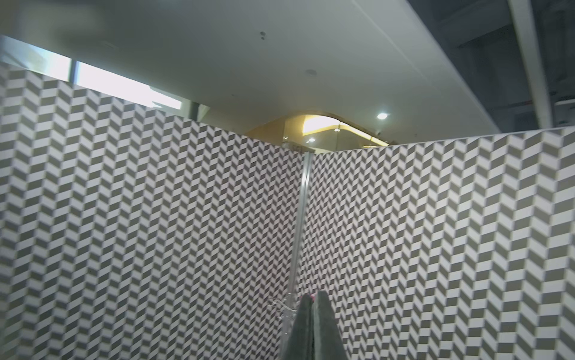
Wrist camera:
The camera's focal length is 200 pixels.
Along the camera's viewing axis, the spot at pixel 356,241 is 70 centimetres out.
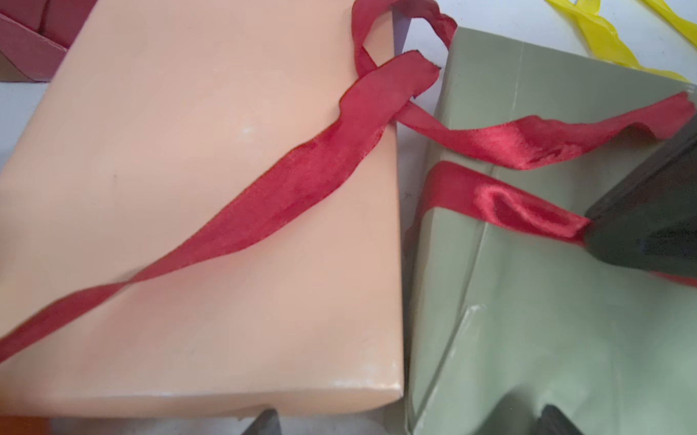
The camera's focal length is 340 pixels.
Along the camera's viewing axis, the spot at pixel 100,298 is 11 centimetres out.
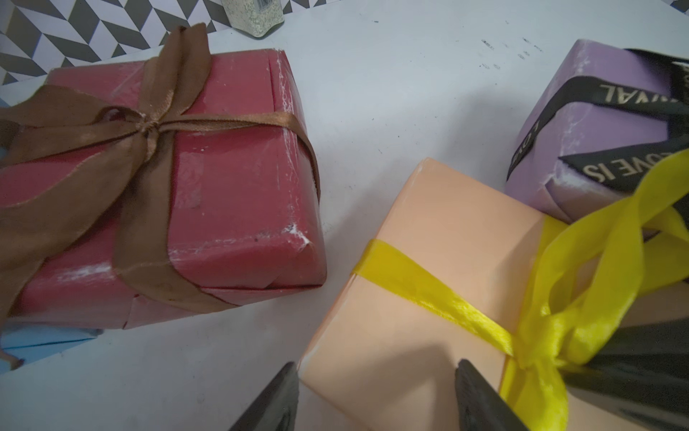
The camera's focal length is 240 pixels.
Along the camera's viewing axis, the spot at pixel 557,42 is 31 centimetres out.
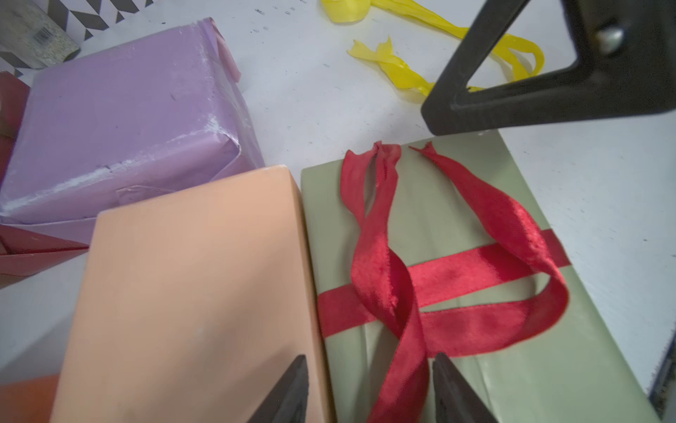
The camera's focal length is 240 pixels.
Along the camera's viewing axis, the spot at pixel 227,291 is 12 centimetres out.
